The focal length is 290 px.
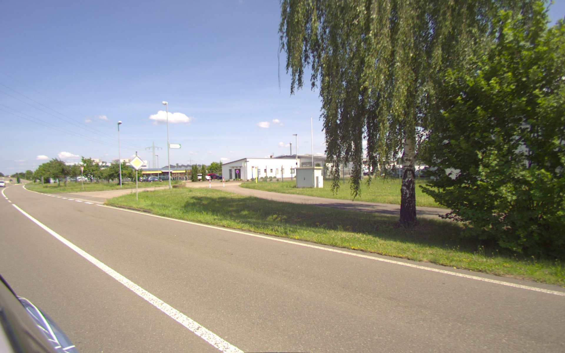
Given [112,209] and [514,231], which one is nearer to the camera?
[514,231]

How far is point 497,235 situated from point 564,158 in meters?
1.83

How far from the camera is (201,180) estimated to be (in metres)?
67.5

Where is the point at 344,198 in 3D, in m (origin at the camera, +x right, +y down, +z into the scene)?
(3.63, 1.20, 16.02)

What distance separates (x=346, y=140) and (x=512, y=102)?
4.62 metres

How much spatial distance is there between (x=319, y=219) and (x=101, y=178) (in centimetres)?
6569

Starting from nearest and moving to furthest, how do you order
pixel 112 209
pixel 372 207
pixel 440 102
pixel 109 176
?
pixel 440 102 < pixel 372 207 < pixel 112 209 < pixel 109 176

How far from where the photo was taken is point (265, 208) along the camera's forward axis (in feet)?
42.9

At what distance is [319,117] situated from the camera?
919cm

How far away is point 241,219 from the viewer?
1132 centimetres

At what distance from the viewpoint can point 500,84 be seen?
5.31 metres

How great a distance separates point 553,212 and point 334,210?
634 cm

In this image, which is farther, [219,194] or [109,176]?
[109,176]

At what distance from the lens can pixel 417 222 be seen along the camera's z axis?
816 cm

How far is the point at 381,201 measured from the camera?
14.1m

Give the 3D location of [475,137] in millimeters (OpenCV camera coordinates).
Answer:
(4149, -778, 6174)

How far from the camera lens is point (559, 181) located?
200 inches

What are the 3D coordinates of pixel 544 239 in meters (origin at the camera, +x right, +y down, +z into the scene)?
(5.12, 1.20, 5.65)

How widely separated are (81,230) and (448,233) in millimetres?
10486

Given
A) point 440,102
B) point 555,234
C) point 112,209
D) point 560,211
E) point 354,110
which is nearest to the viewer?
point 560,211

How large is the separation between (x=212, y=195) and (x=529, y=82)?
54.5 ft

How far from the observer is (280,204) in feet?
44.4

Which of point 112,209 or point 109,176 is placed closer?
point 112,209
